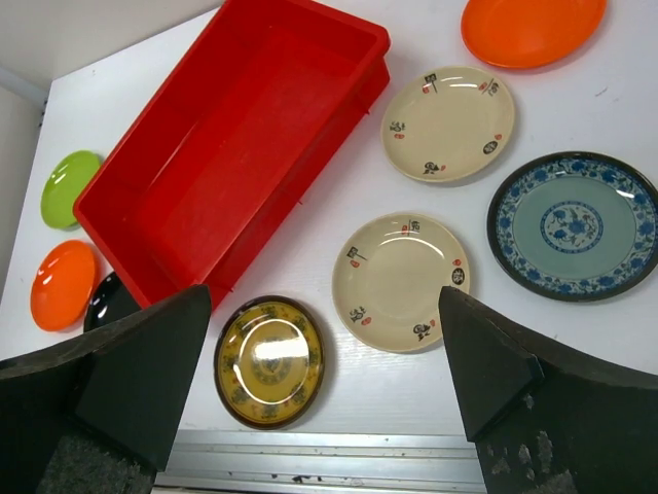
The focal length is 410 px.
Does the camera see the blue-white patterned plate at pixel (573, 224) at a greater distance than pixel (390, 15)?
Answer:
Nope
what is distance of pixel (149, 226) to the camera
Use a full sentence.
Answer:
From the viewpoint of this photo, pixel (149, 226) is 62.5 cm away.
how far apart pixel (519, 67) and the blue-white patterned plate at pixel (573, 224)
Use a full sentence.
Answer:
The direct distance between pixel (519, 67) and the blue-white patterned plate at pixel (573, 224) works out to 19.2 cm.
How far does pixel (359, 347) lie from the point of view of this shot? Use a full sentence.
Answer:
In camera coordinates, pixel (359, 347) has a depth of 44.7 cm.
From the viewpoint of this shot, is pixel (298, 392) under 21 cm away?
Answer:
Nope
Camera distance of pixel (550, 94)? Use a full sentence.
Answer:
Relative to the camera, pixel (550, 94) sits at a depth of 44.3 cm.
